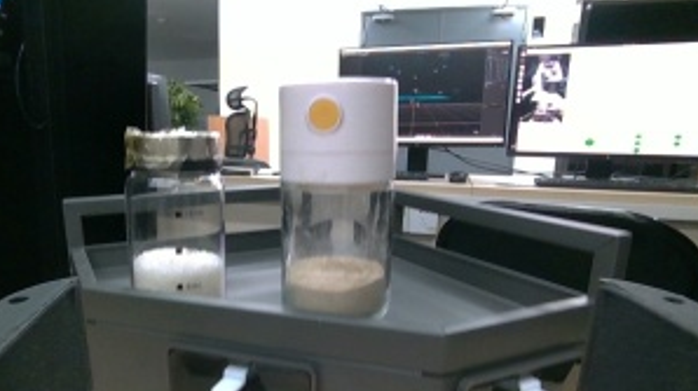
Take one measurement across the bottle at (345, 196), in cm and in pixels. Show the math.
Real size: about 5.0 cm
Opposite edges: (282, 196), (389, 196)
Apparent size = 389 - 282 = 107 px
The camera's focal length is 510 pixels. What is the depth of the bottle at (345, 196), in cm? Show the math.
Depth = focal length * real size / apparent size = 510 * 5.0 / 107 = 23.8 cm
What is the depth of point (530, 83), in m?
1.750
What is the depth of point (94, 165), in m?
1.639
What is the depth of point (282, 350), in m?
0.226
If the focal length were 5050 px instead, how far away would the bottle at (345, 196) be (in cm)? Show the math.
Depth = focal length * real size / apparent size = 5050 * 5.0 / 107 = 236.0 cm
